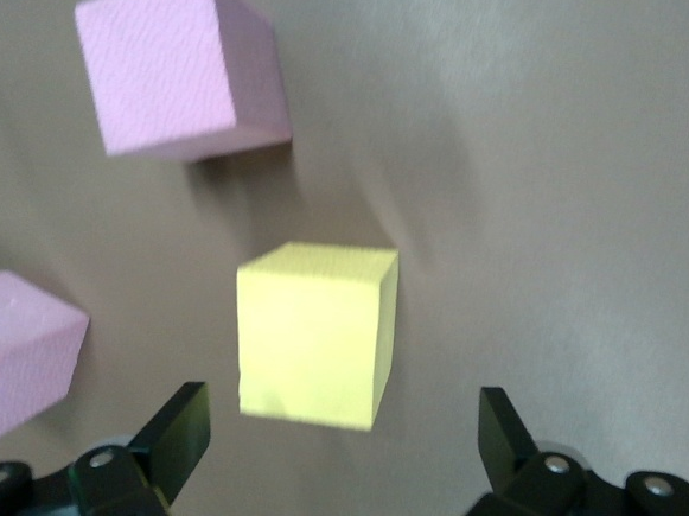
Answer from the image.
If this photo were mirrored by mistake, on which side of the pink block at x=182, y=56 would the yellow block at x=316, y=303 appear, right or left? left
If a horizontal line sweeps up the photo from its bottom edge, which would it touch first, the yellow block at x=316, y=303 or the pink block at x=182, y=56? the yellow block
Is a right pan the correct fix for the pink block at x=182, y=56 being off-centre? no
